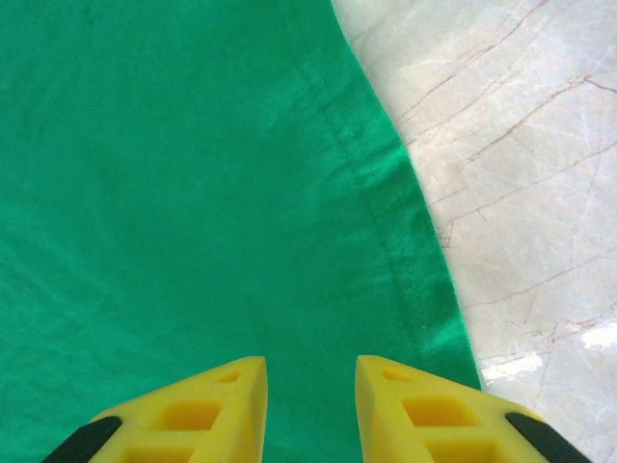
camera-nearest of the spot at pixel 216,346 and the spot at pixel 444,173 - the spot at pixel 444,173
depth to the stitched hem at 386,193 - 0.141m
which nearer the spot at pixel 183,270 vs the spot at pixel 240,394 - the spot at pixel 240,394
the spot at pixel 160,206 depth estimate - 0.185m
